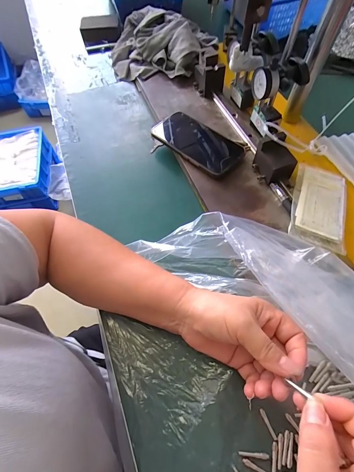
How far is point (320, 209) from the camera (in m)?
0.35
